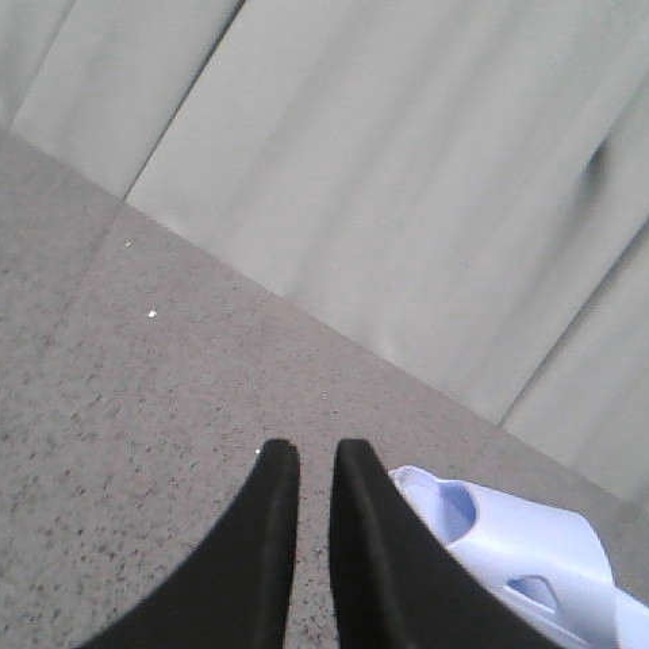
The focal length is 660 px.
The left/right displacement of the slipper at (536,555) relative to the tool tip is one hundred seventeen millimetres right.
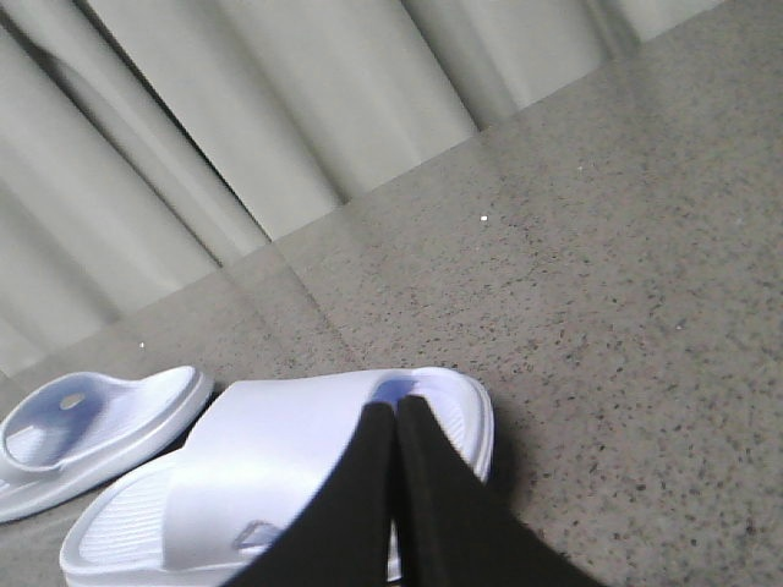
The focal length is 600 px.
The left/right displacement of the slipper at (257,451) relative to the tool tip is fifty-four millimetres left.
